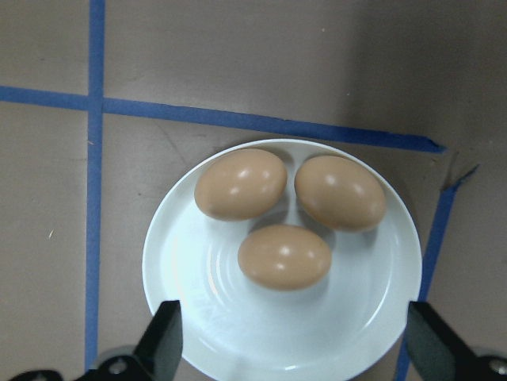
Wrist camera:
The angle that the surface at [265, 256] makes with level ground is 18°.
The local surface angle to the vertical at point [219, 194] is 76°.
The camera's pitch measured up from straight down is 14°.
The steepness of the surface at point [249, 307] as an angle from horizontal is 2°.
